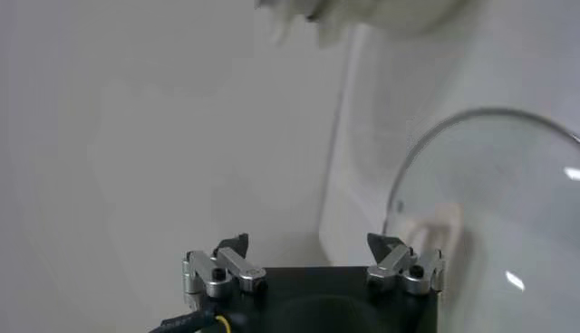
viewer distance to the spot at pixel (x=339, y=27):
322 mm
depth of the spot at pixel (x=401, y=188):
393 mm
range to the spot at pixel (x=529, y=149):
228 mm
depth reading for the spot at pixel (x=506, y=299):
233 mm
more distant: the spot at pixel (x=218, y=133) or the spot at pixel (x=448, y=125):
The spot at pixel (x=218, y=133)
